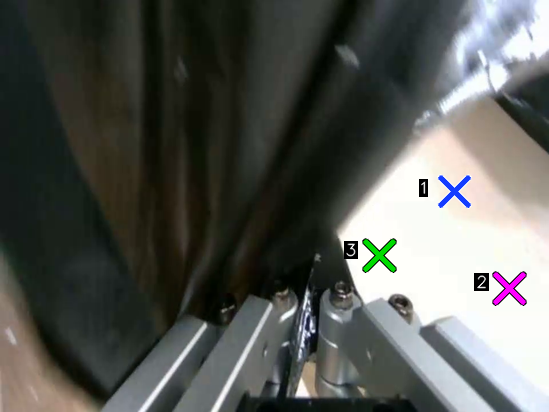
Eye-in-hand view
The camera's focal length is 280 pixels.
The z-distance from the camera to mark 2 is 37.7 cm.
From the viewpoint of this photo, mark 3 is 54.1 cm away.
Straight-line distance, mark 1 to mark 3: 16.9 cm.
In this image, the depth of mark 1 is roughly 41.4 cm.
